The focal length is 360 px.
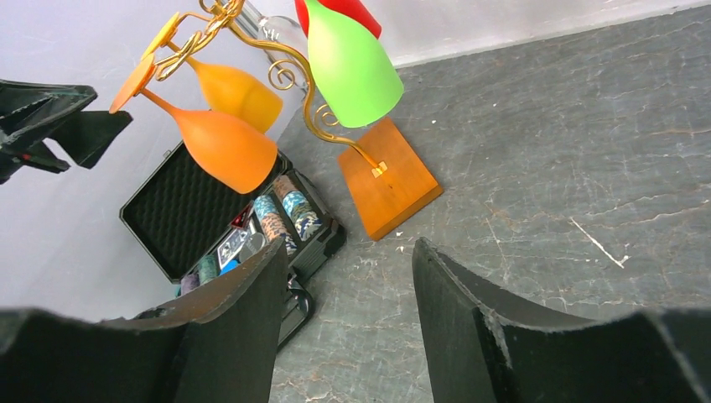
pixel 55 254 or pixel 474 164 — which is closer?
pixel 474 164

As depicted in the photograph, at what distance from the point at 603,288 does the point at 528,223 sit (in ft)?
0.320

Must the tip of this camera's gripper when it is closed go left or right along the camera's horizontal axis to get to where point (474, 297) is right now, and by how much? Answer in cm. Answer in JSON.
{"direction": "right", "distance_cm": 3.0}

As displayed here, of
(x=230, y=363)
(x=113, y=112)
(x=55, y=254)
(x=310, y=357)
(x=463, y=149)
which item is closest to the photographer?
(x=230, y=363)

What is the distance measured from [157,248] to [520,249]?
2.171 ft

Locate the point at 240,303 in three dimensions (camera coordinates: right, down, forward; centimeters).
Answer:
(-2.7, 2.4, 8.6)

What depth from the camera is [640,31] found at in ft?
1.444

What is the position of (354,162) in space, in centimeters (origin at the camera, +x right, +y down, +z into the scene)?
(0.1, -6.9, 62.4)

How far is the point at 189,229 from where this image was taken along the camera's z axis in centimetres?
71.2

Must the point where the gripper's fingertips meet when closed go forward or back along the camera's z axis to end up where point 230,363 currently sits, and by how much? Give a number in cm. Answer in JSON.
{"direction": "back", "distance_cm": 7.0}

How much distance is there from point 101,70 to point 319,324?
0.671 m

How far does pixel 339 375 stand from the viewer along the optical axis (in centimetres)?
43.7

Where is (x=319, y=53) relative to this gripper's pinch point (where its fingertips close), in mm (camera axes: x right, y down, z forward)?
(-31, -160, 196)

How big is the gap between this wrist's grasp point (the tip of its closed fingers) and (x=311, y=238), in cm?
38.2

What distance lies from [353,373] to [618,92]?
0.449 m

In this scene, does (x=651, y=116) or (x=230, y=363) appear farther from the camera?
(x=651, y=116)

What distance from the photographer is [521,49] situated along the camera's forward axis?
0.552 metres

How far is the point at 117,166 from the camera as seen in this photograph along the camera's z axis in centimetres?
76.3

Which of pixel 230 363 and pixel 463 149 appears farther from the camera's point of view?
pixel 463 149

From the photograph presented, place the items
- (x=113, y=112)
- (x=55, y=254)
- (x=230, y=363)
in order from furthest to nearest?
(x=55, y=254), (x=113, y=112), (x=230, y=363)

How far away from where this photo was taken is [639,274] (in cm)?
31.0

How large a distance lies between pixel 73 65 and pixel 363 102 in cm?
66.2

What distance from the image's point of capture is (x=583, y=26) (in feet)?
1.637

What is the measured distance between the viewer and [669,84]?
38.3 cm

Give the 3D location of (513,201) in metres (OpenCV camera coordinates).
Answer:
(0.187, -0.002, 0.422)

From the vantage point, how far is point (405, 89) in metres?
0.687

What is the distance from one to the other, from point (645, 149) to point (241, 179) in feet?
1.431
